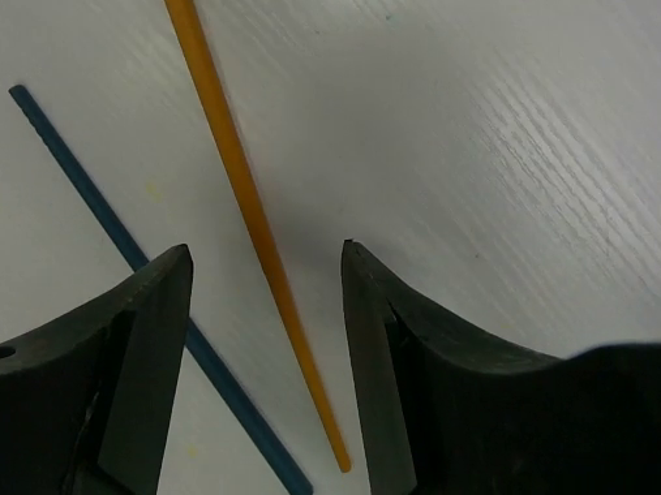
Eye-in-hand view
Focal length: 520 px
Which way could the dark blue stick seen at (61,149) slide in the image and risk hitting the orange stick seen at (244,189), right or left?
A. right B. left
A
Of left or right, which half of the picture contains the dark blue stick seen at (61,149)?
A. left B. right
A
